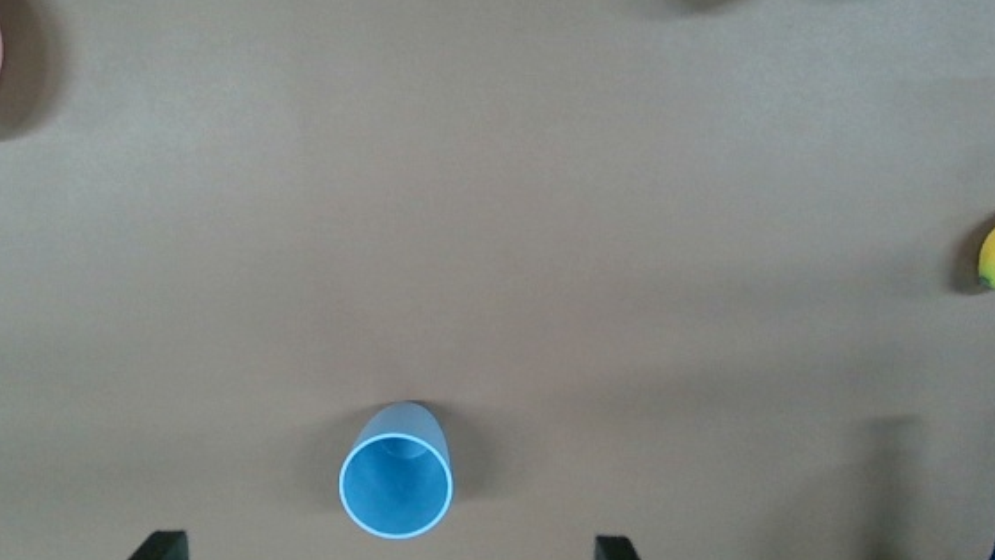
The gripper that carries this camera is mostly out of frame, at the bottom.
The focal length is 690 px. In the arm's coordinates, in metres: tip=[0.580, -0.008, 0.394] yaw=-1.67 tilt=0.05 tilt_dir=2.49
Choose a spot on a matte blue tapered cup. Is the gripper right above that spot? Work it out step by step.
Matte blue tapered cup: at (397, 484)
Spot straight below the gripper: (438, 296)
Error right in the image ≈ -0.033 m
Error up in the image ≈ -0.141 m
Image right, in the arm's axes = (cos(yaw), sin(yaw)) = (cos(-1.67), sin(-1.67)) = (-0.099, -0.995)
Image up, in the arm's axes = (-sin(yaw), cos(yaw)) = (0.995, -0.099)
Move = error right · image right + error up · image up = -0.033 · (-0.099, -0.995) + (-0.141) · (0.995, -0.099) = (-0.137, 0.047) m
New position = tip + move = (0.580, -0.008) + (-0.137, 0.047) = (0.443, 0.039) m
Distance to move = √((-0.137)² + 0.047²) = 0.145 m
Lined up (within 0.02 m)? 0.145 ≥ 0.02, so no
